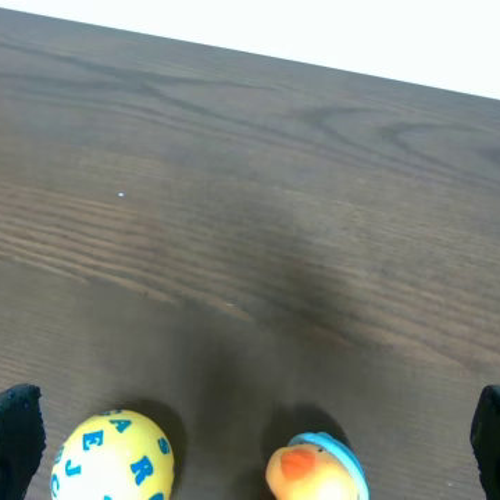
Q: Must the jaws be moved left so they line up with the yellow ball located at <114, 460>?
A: Yes.
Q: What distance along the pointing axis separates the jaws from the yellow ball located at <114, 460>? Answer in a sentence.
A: In the pointing direction, the distance still to close between the jaws and the yellow ball located at <114, 460> is 8.9 cm.
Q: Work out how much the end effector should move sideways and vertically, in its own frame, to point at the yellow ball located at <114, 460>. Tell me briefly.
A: Shift 7.0 cm to the left and 12.6 cm down.
